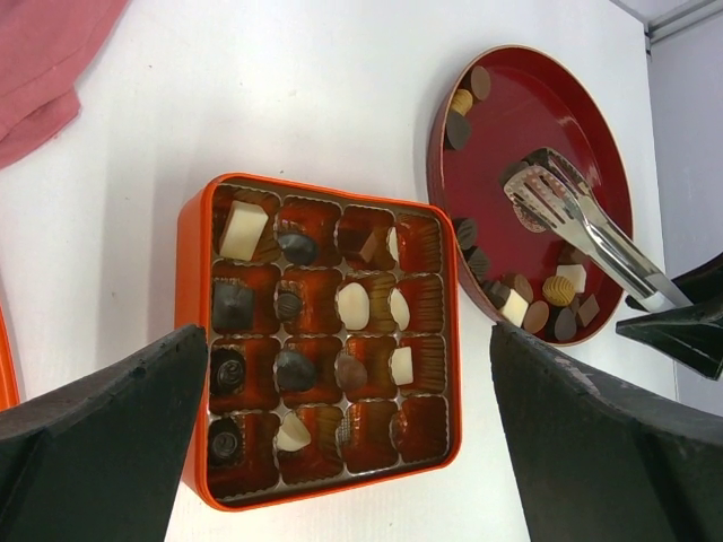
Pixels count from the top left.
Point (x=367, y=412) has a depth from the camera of 32 cm.
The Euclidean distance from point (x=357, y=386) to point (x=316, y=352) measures 4 cm.
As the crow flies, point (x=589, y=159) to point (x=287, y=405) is 46 cm.
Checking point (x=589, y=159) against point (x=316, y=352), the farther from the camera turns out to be point (x=589, y=159).
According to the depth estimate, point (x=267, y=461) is 29 cm from the camera.
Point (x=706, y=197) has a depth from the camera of 71 cm.
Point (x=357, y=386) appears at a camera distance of 33 cm.
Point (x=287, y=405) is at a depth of 30 cm.
